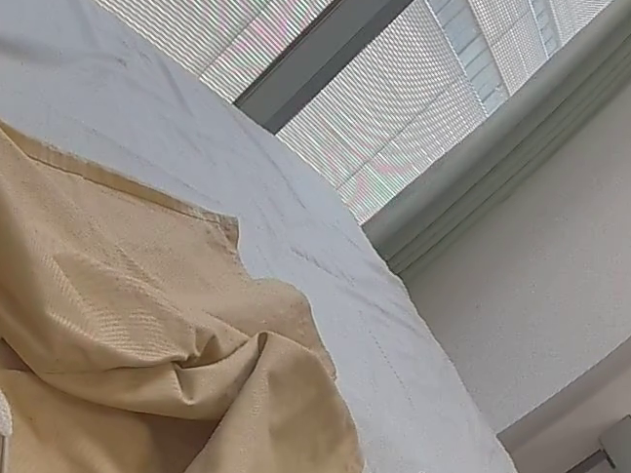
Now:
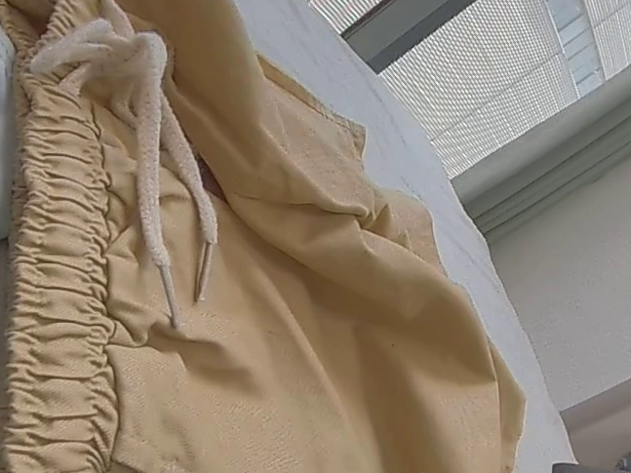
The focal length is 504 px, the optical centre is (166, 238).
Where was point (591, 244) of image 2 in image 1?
[510, 261]
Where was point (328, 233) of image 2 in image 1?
[148, 384]
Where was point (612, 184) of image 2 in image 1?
[522, 200]
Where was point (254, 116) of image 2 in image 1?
[40, 302]
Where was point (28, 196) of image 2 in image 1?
out of view
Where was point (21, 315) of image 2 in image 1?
out of view
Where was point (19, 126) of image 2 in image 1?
out of view
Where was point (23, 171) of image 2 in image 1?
out of view
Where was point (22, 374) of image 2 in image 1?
out of view
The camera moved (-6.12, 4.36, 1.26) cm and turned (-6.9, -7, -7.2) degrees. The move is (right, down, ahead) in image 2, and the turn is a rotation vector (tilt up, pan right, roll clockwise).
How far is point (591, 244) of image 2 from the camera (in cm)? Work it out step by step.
Match in image 1: (510, 261)
Lens distortion: too large to triangulate
Depth ≈ 146.7 cm
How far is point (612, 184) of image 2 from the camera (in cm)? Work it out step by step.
Match in image 1: (522, 200)
Lens distortion: too large to triangulate
Depth ≈ 143.6 cm
